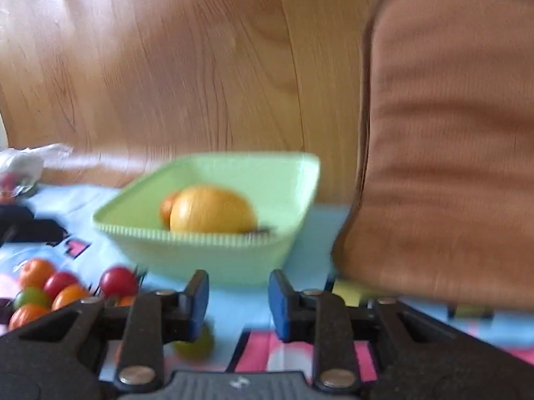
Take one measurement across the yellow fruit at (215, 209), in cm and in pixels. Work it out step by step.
Physical size: about 6.0 cm
Opposite edges: (172, 209), (252, 209)
Apparent size = 252 - 172 = 80 px
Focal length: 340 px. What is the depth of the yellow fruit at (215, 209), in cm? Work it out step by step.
Depth = focal length * physical size / apparent size = 340 * 6.0 / 80 = 25.5 cm
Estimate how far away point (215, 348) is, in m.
0.195
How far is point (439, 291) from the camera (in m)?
0.191
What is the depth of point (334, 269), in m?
0.246
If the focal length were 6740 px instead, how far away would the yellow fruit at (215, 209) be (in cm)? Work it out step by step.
Depth = focal length * physical size / apparent size = 6740 * 6.0 / 80 = 505.5 cm
